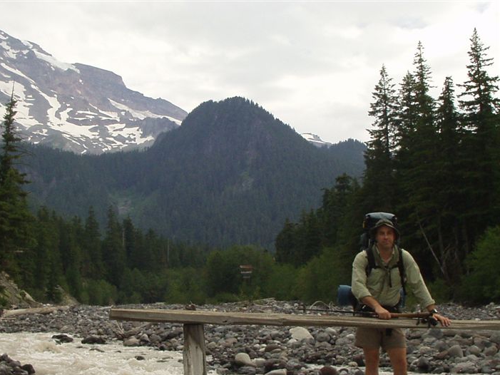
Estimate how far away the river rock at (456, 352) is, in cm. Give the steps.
Endpoints: (446, 351), (463, 351)
Physical size: about 36.7 cm
Size in pixels = 463 - 446 = 17 px
Focal length: about 580 px
Depth = focal length * physical size / size in pixels = 580 * 36.7 / 17 = 1252.1 cm
